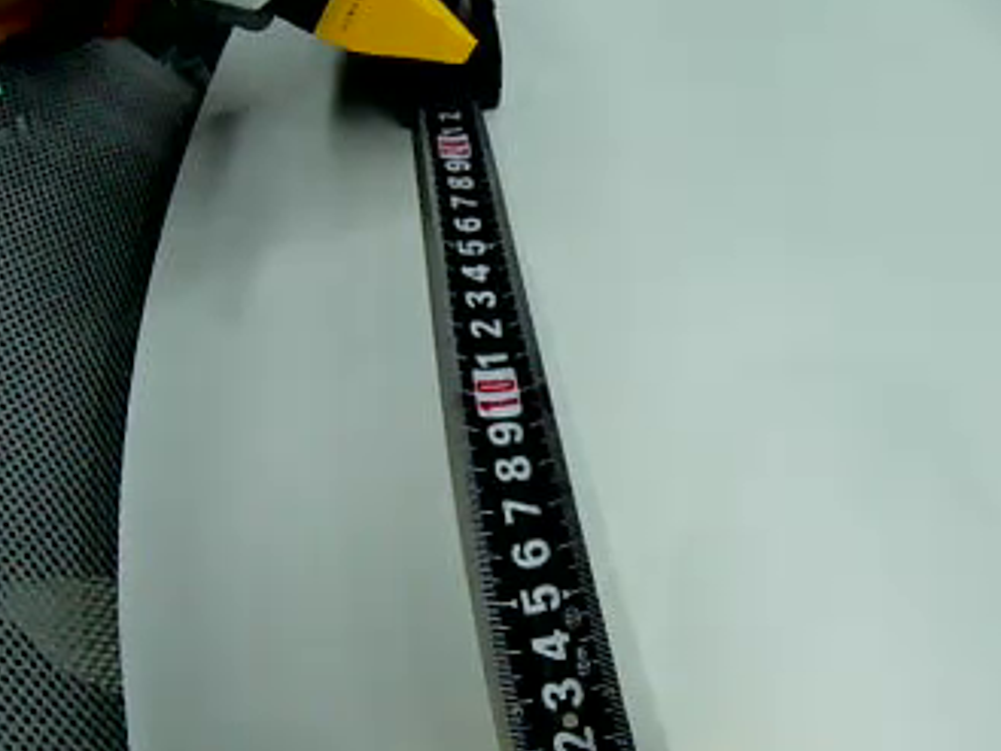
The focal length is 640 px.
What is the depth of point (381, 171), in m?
0.196
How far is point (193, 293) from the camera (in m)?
0.182
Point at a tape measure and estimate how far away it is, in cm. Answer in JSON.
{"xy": [561, 700], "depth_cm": 11.3}
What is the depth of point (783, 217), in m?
0.181
